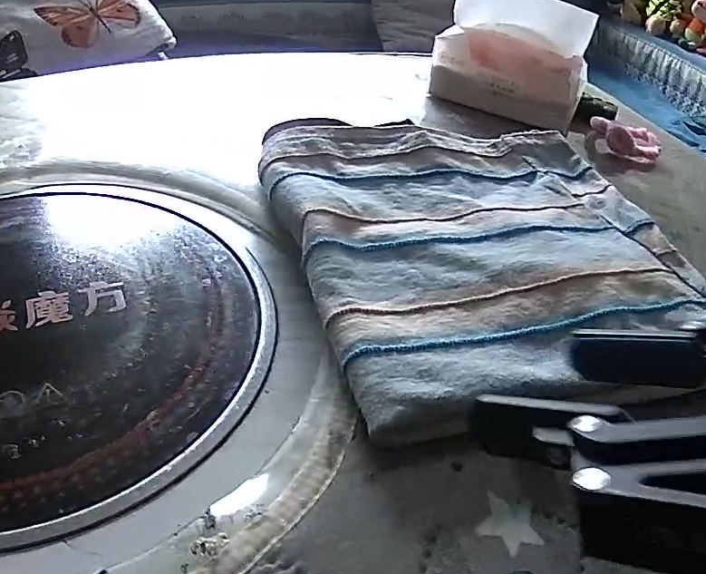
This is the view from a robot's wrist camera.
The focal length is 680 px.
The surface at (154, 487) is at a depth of 208 mm.
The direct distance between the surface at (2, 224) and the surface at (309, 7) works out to 1744 mm.
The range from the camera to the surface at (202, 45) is 1711 mm.
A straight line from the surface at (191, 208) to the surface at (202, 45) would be 1519 mm long.
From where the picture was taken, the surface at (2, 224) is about 328 mm away.
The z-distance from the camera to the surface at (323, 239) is 291 mm.
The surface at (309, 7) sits 1878 mm from the camera.
